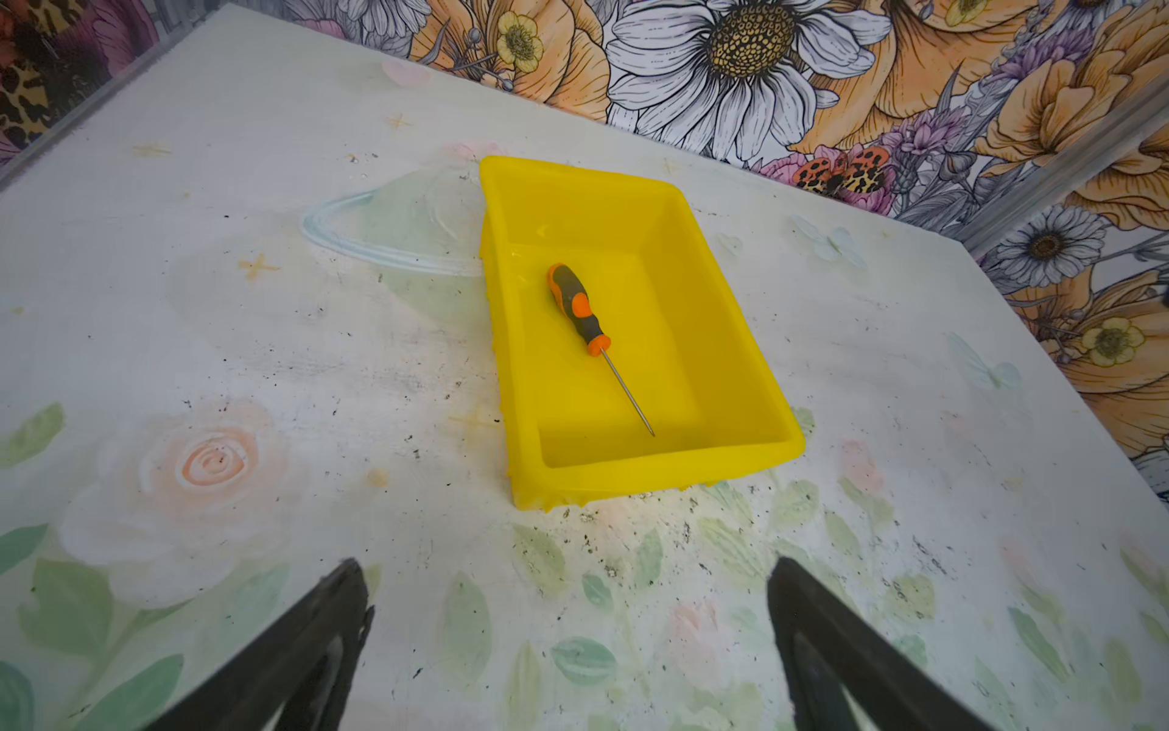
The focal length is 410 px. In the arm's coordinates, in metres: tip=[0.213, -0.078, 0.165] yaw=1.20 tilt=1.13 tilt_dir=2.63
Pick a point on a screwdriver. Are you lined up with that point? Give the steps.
Screwdriver: at (570, 295)
Where the gripper would land if lowered vertically: (479, 642)
Gap right in the picture ≈ 0.040 m
Gap up in the picture ≈ 0.214 m
Picture right, in the arm's axes = (cos(yaw), sin(yaw)) = (cos(1.20), sin(1.20)) = (0.362, 0.932)
Picture up, in the arm's axes = (-sin(yaw), cos(yaw)) = (-0.932, 0.362)
Move = gap right × picture right + gap up × picture up = 0.040 × (0.362, 0.932) + 0.214 × (-0.932, 0.362) = (-0.185, 0.115) m
Goal = tip + move = (0.213, -0.078) + (-0.185, 0.115) = (0.028, 0.037) m
Length of the move = √((-0.185)² + 0.115²) = 0.218 m
Lined up (within 0.02 m)? 0.218 ≥ 0.02, so no
